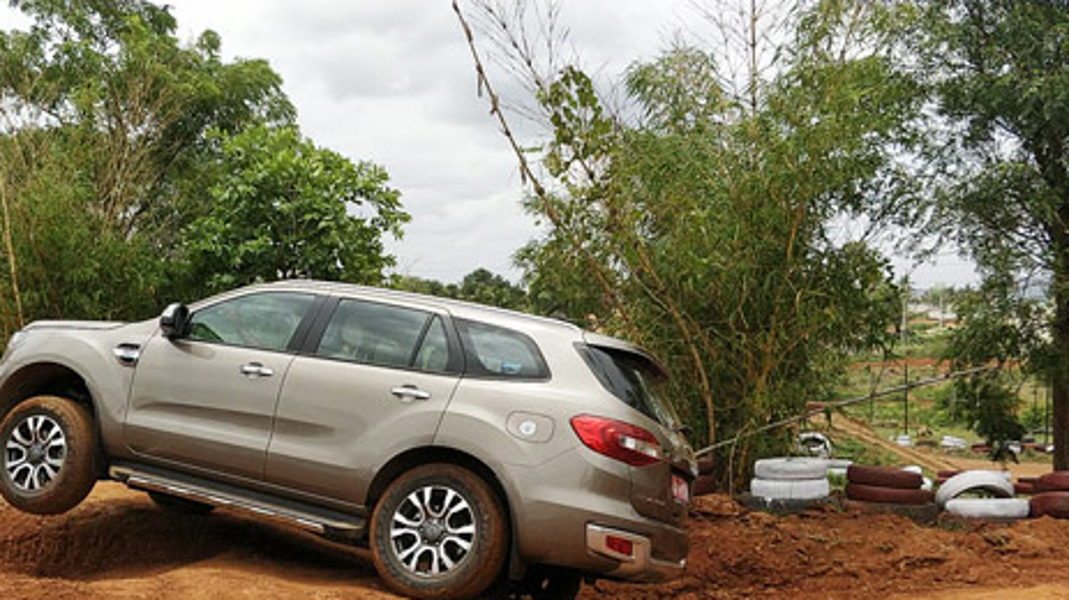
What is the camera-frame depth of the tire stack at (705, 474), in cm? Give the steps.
Edges: (704, 453), (704, 495)
Actual size parallel to the image plane: about 35.5 cm
Apparent size = 495 - 453 = 42 px
Focal length: about 1010 px
Depth = focal length * actual size / apparent size = 1010 * 35.5 / 42 = 853.7 cm
